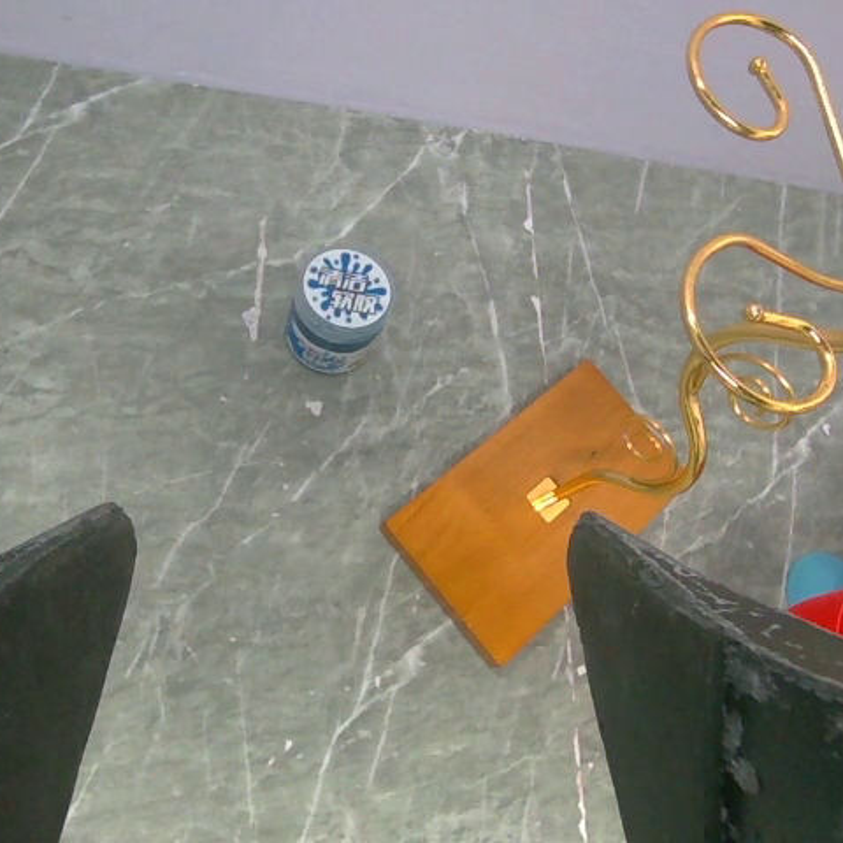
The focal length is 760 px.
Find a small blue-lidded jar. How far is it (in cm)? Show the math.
Pixel: (341, 302)
Opposite edges: (319, 372), (359, 252)
Size in pixels = sqrt((359 - 319)^2 + (372 - 252)^2) = 126 px
Actual size ≈ 8.7 cm
Distance = focal length * actual size / size in pixels = 760 * 8.7 / 126 = 52.5 cm
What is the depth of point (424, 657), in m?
0.495
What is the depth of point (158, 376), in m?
0.517
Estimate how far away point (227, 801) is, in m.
0.441
